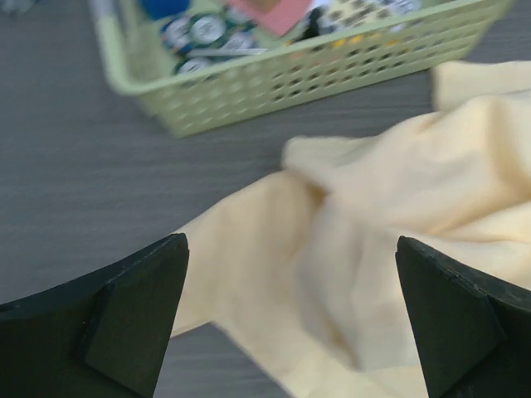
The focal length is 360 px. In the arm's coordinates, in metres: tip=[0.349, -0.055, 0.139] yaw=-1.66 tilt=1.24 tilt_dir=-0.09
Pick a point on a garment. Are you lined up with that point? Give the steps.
Garment: pixel (506, 177)
Spot straight below the gripper: (292, 283)
Error right in the picture ≈ 0.150 m
Error up in the picture ≈ 0.068 m
Picture right, in the arm's axes = (cos(yaw), sin(yaw)) = (cos(-1.66), sin(-1.66)) = (-0.089, -0.996)
Picture up, in the arm's axes = (-sin(yaw), cos(yaw)) = (0.996, -0.089)
Move = error right × picture right + error up × picture up = 0.150 × (-0.089, -0.996) + 0.068 × (0.996, -0.089) = (0.054, -0.155) m
Goal = tip + move = (0.349, -0.055) + (0.054, -0.155) = (0.403, -0.210) m
Distance to move = √(0.054² + (-0.155)²) = 0.164 m
Lined up (within 0.02 m)? 0.164 ≥ 0.02, so no
